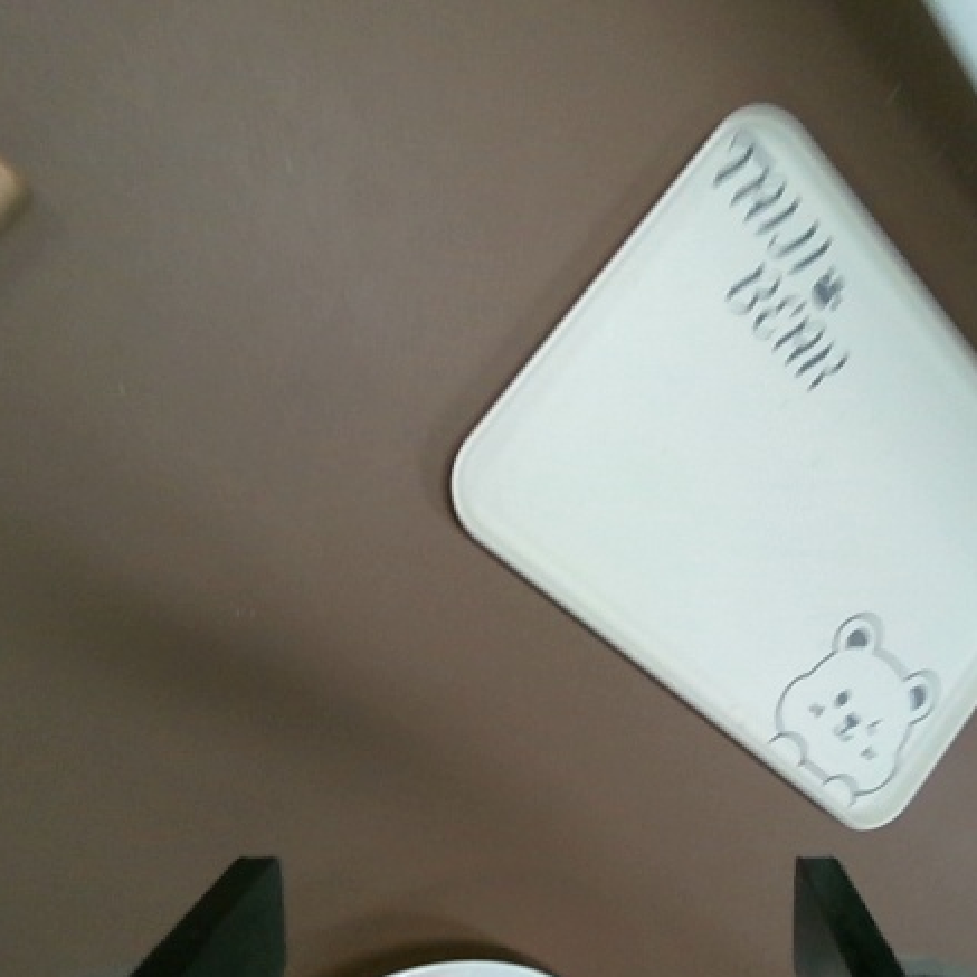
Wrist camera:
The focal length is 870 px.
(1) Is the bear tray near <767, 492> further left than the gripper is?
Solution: no
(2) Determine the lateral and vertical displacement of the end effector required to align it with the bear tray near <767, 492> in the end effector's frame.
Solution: right: 0.108 metres, up: 0.063 metres
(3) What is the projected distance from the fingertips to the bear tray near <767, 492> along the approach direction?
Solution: 0.336 metres
